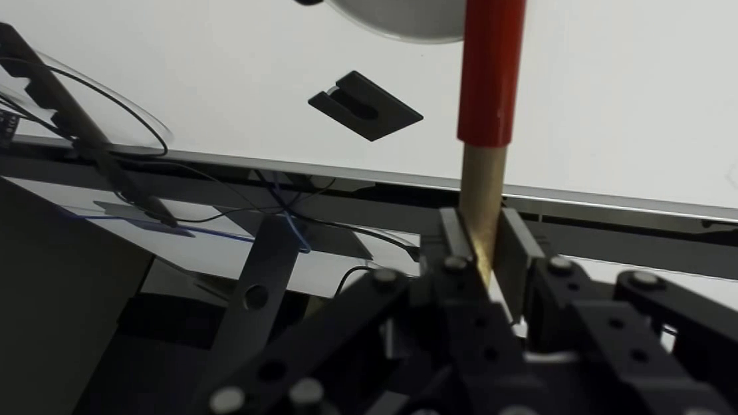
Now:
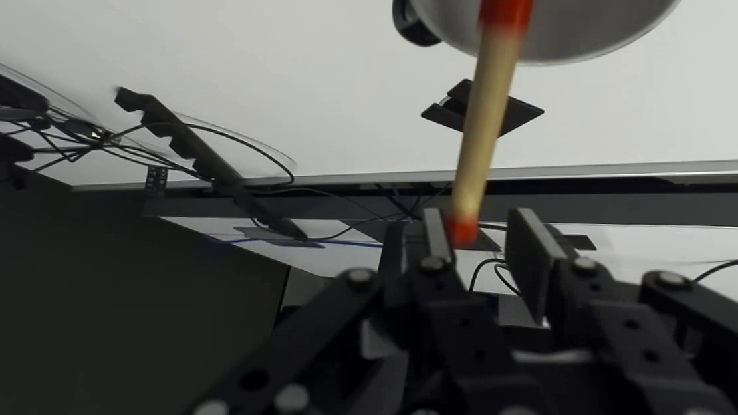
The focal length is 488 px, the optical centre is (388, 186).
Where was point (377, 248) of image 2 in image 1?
[248, 242]
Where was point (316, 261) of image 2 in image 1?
[183, 251]
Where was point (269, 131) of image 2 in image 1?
[146, 92]
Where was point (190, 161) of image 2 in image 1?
[48, 113]
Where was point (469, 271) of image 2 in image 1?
[339, 277]
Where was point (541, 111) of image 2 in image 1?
[420, 117]
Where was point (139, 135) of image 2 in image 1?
out of view
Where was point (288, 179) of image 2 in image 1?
[162, 151]
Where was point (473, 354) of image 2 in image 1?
on the gripper
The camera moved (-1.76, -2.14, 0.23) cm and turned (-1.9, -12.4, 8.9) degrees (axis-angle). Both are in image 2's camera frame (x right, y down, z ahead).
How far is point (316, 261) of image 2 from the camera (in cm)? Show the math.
Match in image 1: (183, 251)
Lens distortion: small
Without the rotation = (183, 251) rotated by (1.9, 12.4, -8.9) degrees = (309, 252)
Parallax in y = 252 - 261 = -9 px, too small to triangulate
Depth ≈ 132.9 cm
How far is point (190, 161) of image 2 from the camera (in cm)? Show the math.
Match in image 1: (48, 113)
Lens distortion: small
Without the rotation = (48, 113) rotated by (1.9, 12.4, -8.9) degrees = (178, 146)
Parallax in y = 146 - 161 = -15 px
Pixels from centre = 146 - 186 = -40 px
Depth = (focal length * move down - pixels from centre * move ahead) / parallax = (488 * (-2.14) - (-40) * 0.23) / (-15) = (-1044.32 - (-9.2)) / (-15) = -1035.12 / (-15) = 69.0 cm
